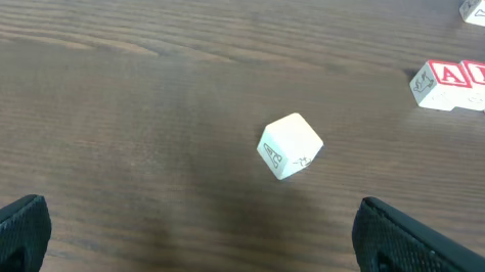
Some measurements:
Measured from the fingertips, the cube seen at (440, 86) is eleven inches away.
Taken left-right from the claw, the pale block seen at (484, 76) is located ten inches to the right.
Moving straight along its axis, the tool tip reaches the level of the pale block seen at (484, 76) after eight inches.
